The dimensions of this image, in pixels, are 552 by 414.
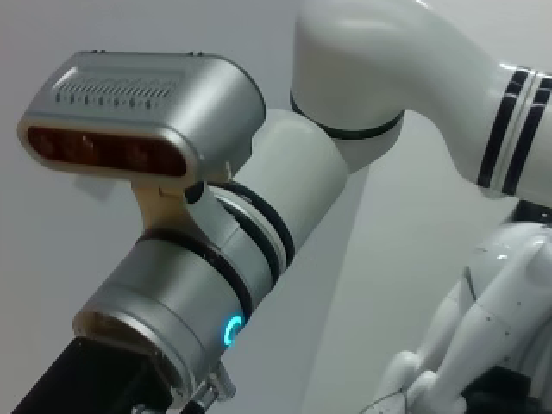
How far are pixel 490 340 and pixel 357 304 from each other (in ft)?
2.400

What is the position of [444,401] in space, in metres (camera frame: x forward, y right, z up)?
(1.932, 0.305, -0.354)

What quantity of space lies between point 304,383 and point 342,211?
13.6cm

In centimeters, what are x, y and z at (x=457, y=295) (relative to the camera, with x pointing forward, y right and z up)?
(221.3, 37.6, -18.5)

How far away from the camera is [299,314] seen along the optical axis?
2.660ft

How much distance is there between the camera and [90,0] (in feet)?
2.674

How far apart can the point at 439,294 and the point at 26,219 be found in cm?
190.8

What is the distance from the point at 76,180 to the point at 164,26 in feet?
0.450

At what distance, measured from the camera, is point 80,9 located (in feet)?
2.674

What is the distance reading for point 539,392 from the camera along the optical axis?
203.2 centimetres

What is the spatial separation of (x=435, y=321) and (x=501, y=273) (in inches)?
13.42

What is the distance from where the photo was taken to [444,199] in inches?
103.07

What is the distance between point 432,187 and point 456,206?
0.245 ft

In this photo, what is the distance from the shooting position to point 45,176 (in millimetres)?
811

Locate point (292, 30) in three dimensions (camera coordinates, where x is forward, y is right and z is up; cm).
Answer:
(81.4, 1.2, 13.5)

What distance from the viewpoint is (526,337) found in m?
1.916

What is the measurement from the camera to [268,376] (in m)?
0.809

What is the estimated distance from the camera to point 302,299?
811 mm
